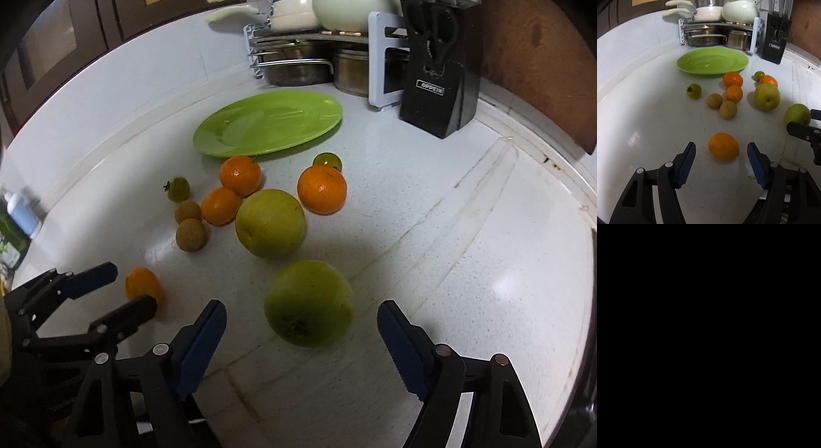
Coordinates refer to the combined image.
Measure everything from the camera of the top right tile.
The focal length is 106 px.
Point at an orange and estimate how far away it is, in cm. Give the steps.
Position in the image: (723, 146)
Edge pixels: (712, 136), (735, 158)
Span in the image = √((735 − 712)² + (158 − 136)²) = 32 px
Real span ≈ 3.8 cm
Depth = focal length × real span ÷ span in the image = 106 × 3.8 ÷ 32 = 12.6 cm
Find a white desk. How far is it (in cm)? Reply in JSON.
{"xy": [636, 138], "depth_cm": 14.3}
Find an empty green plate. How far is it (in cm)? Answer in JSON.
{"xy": [712, 61], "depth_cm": 30.6}
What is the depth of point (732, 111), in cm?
16.1
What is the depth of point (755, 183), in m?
0.11
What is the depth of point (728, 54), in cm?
33.8
